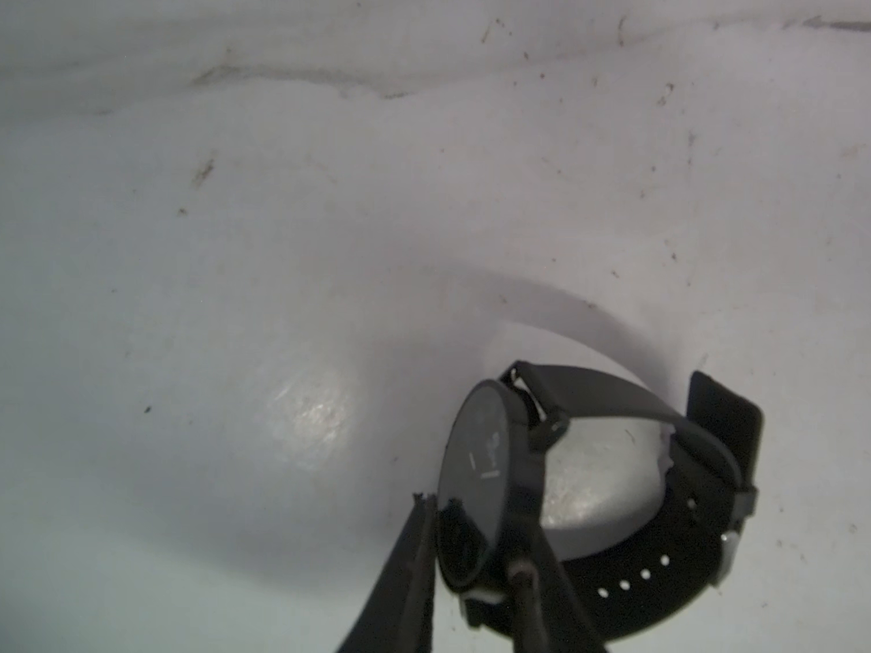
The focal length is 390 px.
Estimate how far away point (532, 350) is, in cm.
10.4
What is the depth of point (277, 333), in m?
0.097
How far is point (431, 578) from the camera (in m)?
0.085
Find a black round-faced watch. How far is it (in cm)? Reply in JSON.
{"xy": [560, 606], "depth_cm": 6.4}
